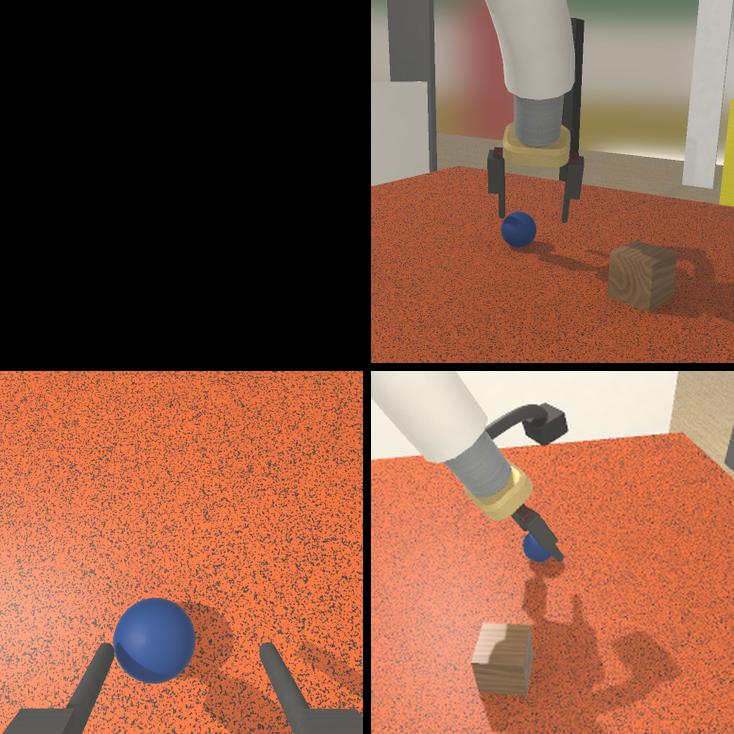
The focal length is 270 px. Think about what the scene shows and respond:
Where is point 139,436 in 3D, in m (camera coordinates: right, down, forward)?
(-0.034, -0.093, 0.220)

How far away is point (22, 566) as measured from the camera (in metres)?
0.197

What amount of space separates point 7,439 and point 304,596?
26.0cm

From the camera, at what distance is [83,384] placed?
23.8 cm

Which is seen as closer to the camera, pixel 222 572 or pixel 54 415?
pixel 222 572

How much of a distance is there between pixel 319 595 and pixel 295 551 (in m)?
0.033

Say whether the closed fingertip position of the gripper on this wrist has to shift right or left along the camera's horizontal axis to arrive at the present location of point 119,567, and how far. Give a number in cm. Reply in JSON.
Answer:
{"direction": "left", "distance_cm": 4.7}

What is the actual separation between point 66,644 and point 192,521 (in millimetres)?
120

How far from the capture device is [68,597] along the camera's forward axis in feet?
0.619

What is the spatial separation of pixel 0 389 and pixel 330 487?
288mm

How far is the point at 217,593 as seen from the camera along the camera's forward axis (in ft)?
0.603

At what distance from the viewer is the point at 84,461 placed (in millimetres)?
217

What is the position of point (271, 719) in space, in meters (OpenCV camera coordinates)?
(0.053, 0.099, 0.163)

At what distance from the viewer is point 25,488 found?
0.214 meters

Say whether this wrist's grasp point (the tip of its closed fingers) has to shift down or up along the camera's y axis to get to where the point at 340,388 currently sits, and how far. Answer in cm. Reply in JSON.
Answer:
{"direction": "up", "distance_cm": 18.2}

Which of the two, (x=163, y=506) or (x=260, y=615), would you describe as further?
(x=163, y=506)

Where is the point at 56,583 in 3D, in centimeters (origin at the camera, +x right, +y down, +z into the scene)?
(-8.8, 2.2, 19.2)

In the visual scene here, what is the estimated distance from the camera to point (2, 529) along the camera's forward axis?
20.5 centimetres

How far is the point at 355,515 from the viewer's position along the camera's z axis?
19.3 centimetres

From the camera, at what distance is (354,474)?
20.1 centimetres

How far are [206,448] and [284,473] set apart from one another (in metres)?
0.062

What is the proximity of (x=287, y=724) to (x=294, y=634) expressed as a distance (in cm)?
5.1

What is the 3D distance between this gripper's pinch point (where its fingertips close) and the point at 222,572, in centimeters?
6.6

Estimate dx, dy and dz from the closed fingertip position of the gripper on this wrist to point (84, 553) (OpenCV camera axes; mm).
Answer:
(-73, -49, 59)
